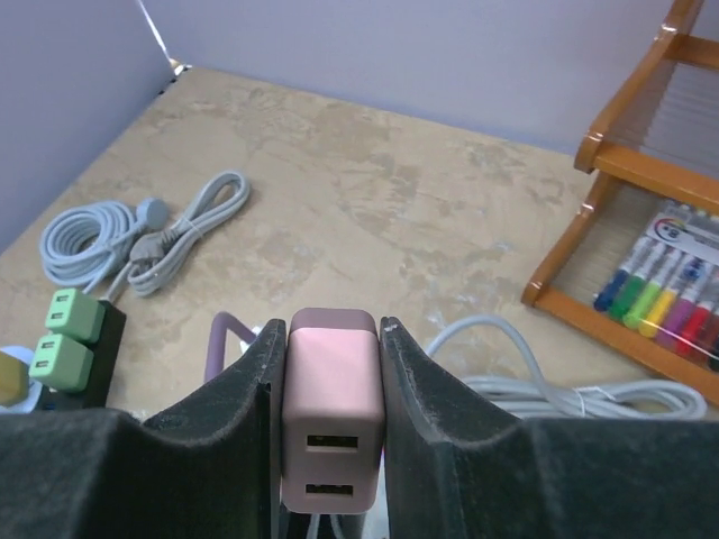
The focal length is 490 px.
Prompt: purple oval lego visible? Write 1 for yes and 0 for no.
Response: 0

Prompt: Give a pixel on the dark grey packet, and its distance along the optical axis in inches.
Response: I'd need a view that shows the dark grey packet, and this one doesn't.

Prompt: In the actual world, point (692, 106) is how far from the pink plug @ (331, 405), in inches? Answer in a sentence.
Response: The straight-line distance between point (692, 106) and the pink plug @ (331, 405) is 17.0in.

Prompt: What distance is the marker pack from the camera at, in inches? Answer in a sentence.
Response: The distance from the camera to the marker pack is 15.9in.

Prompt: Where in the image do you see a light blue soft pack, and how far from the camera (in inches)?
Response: This image doesn't seem to have a light blue soft pack in it.

